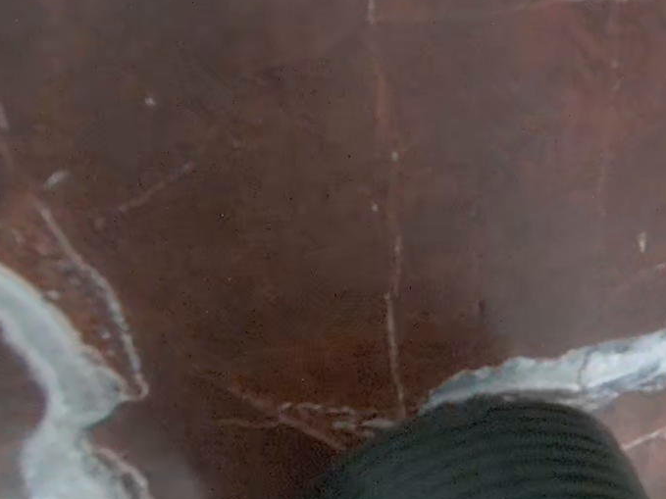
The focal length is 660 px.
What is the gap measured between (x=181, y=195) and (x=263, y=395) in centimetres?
3.0

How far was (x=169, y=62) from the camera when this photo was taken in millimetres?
93

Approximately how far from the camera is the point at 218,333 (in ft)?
0.332

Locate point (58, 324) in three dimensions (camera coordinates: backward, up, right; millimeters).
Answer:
(-99, -10, -36)

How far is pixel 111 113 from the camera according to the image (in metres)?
0.094

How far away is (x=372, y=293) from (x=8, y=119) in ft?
0.167

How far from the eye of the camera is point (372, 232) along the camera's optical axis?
10.1 centimetres

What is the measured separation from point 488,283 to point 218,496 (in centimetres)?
5.2

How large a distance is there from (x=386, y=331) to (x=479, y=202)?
0.078 ft

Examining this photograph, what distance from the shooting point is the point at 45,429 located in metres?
0.101

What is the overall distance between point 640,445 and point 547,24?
73 millimetres

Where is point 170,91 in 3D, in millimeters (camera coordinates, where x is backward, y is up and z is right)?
(-94, 19, -20)

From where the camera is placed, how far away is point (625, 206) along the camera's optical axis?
104 millimetres

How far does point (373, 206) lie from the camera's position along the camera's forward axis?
10.0 cm

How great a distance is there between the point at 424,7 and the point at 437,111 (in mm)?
13

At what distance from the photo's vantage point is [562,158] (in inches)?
4.00

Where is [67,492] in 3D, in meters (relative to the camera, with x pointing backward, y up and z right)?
(-0.103, -0.033, -0.037)

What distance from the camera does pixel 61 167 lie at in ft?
0.311
